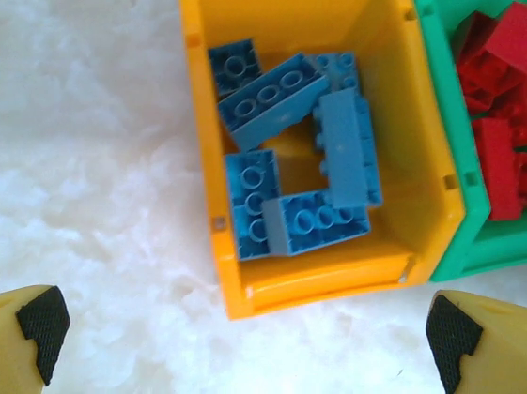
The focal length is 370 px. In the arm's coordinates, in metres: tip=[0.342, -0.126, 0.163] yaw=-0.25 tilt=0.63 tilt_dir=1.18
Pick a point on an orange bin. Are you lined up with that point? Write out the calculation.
Orange bin: pixel (349, 5)
Going straight down, the gripper lands at: (227, 274)
Gap right in the image ≈ 0.071 m
Gap up in the image ≈ 0.152 m
Image right, in the arm's axes = (cos(yaw), sin(yaw)) = (cos(-0.25), sin(-0.25)) = (0.969, -0.247)
Image up, in the arm's axes = (-sin(yaw), cos(yaw)) = (0.247, 0.969)
Move = gap right · image right + gap up · image up = 0.071 · (0.969, -0.247) + 0.152 · (0.247, 0.969) = (0.106, 0.130) m
New position = tip + move = (0.342, -0.126) + (0.106, 0.130) = (0.448, 0.004) m
Length of the move = √(0.106² + 0.130²) = 0.168 m
Lined up (within 0.02 m)? 0.168 ≥ 0.02, so no
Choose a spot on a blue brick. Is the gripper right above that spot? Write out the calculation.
Blue brick: pixel (274, 102)
Going straight down, the gripper lands at: (227, 274)
Gap right in the image ≈ 0.028 m
Gap up in the image ≈ 0.094 m
Image right, in the arm's axes = (cos(yaw), sin(yaw)) = (cos(-0.25), sin(-0.25)) = (0.969, -0.247)
Image up, in the arm's axes = (-sin(yaw), cos(yaw)) = (0.247, 0.969)
Move = gap right · image right + gap up · image up = 0.028 · (0.969, -0.247) + 0.094 · (0.247, 0.969) = (0.050, 0.084) m
New position = tip + move = (0.342, -0.126) + (0.050, 0.084) = (0.392, -0.042) m
Length of the move = √(0.050² + 0.084²) = 0.098 m
Lined up (within 0.02 m)? 0.098 ≥ 0.02, so no
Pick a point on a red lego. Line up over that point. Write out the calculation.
Red lego: pixel (491, 131)
Going straight down, the gripper lands at: (227, 274)
Gap right in the image ≈ 0.166 m
Gap up in the image ≈ 0.083 m
Image right, in the arm's axes = (cos(yaw), sin(yaw)) = (cos(-0.25), sin(-0.25)) = (0.969, -0.247)
Image up, in the arm's axes = (-sin(yaw), cos(yaw)) = (0.247, 0.969)
Move = gap right · image right + gap up · image up = 0.166 · (0.969, -0.247) + 0.083 · (0.247, 0.969) = (0.181, 0.039) m
New position = tip + move = (0.342, -0.126) + (0.181, 0.039) = (0.523, -0.087) m
Length of the move = √(0.181² + 0.039²) = 0.185 m
Already lined up (within 0.02 m)? 0.185 ≥ 0.02, so no
